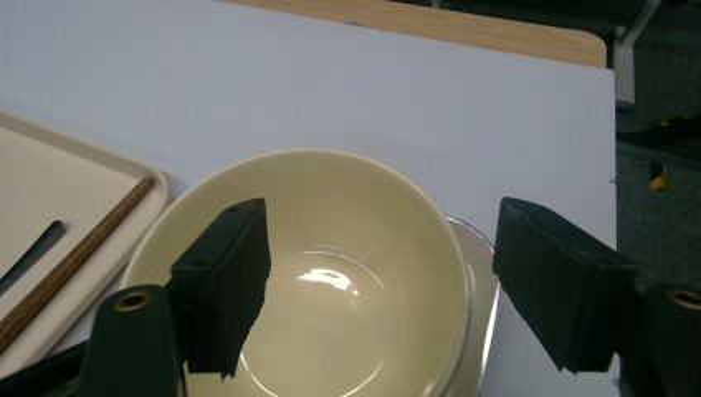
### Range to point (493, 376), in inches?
6.5 inches.

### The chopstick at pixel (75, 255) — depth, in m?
0.202 meters.

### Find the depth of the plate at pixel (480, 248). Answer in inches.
7.4 inches.

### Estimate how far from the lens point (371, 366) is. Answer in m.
0.168 meters.

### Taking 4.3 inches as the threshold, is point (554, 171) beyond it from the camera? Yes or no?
Yes.

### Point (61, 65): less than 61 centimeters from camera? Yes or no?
Yes.

